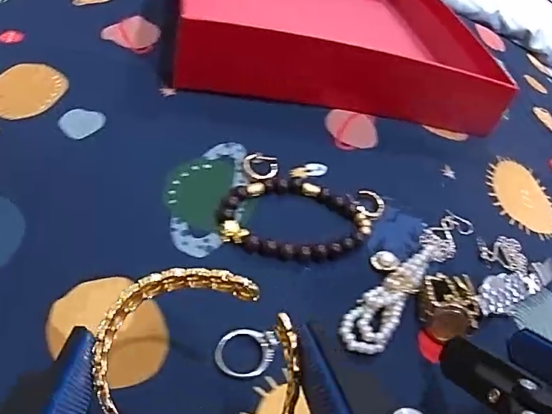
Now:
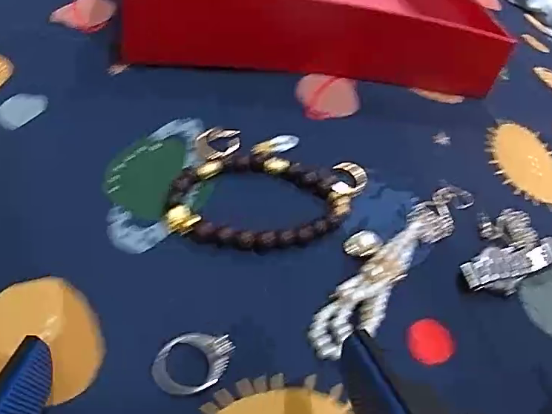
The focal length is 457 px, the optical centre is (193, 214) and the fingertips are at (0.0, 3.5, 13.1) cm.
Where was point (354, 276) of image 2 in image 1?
[378, 286]
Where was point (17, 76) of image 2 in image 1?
[71, 90]
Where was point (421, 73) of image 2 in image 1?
[432, 112]
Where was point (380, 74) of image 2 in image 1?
[396, 112]
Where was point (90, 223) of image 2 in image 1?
[153, 231]
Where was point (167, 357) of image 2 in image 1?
[224, 347]
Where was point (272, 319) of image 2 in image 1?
[310, 318]
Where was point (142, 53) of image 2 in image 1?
[190, 80]
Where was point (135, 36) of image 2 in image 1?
[184, 63]
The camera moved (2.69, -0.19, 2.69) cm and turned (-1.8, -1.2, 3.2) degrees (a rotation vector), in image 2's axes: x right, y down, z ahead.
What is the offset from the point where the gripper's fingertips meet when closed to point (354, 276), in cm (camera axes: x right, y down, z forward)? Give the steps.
Match in image 1: (378, 286)
Lens distortion: too large to triangulate
Estimated depth ≈ 17.0 cm
Right of the camera ≈ 6.3 cm
Down from the camera ≈ 2.4 cm
From the fingertips = (right, down, depth) - fingertips = (6.3, 2.4, 17.0) - (0.0, 3.5, 13.1) = (6.3, -1.1, 3.9) cm
Between the fingers? no
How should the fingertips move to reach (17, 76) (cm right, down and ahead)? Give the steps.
Match in image 1: (71, 90)
Lens distortion: too large to triangulate
Estimated depth ≈ 22.9 cm
Right of the camera ≈ -9.6 cm
Down from the camera ≈ -7.5 cm
From the fingertips = (right, down, depth) - fingertips = (-9.6, -7.5, 22.9) - (0.0, 3.5, 13.1) = (-9.6, -11.0, 9.8) cm
Between the fingers? no
